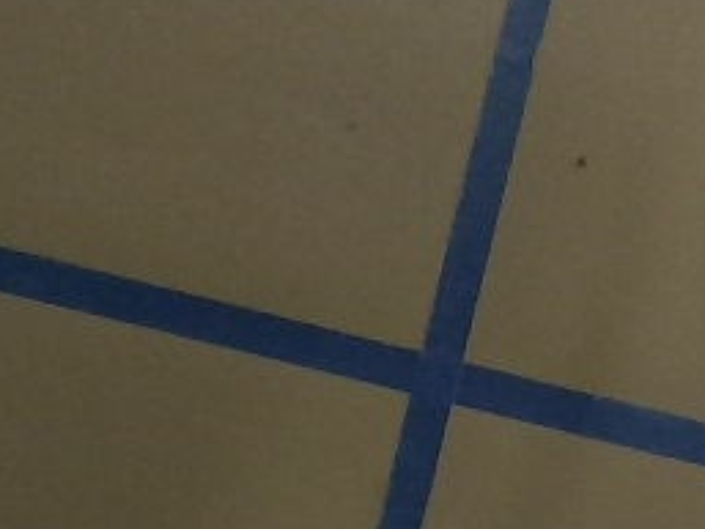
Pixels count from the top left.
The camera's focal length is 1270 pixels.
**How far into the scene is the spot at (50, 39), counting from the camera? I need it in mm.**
287

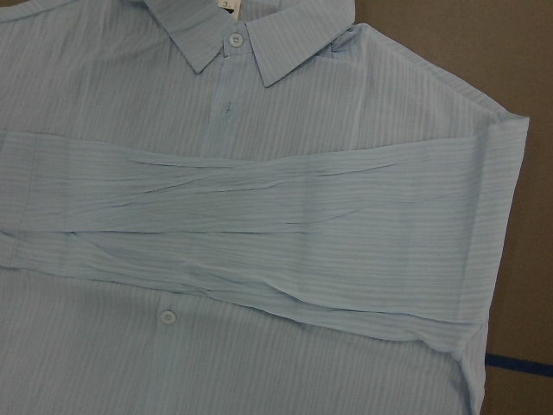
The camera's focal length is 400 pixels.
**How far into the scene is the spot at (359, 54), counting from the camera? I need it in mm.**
363

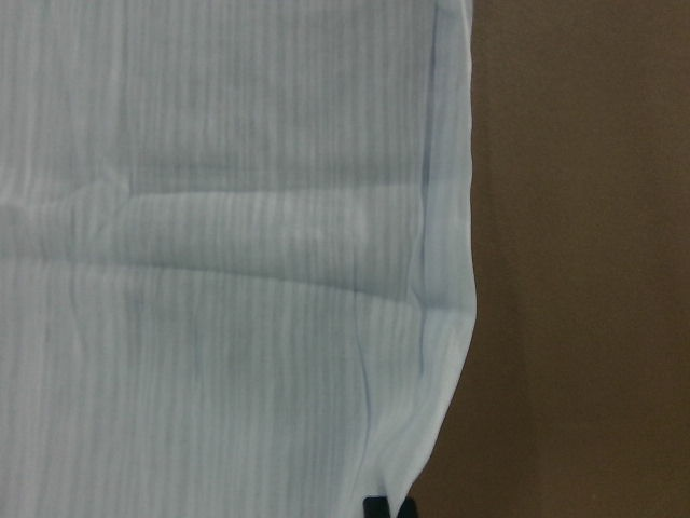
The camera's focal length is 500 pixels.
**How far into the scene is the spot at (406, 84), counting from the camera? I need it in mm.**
184

